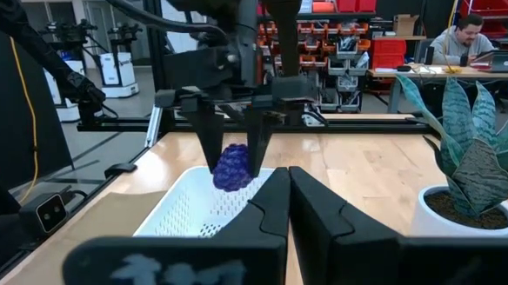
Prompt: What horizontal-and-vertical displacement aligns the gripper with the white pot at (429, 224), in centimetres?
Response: right 18.4 centimeters and down 15.9 centimeters

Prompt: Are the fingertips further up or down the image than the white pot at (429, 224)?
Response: up

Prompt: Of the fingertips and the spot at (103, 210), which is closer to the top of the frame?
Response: the fingertips

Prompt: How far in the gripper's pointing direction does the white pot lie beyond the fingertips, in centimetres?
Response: approx. 16.4 centimeters

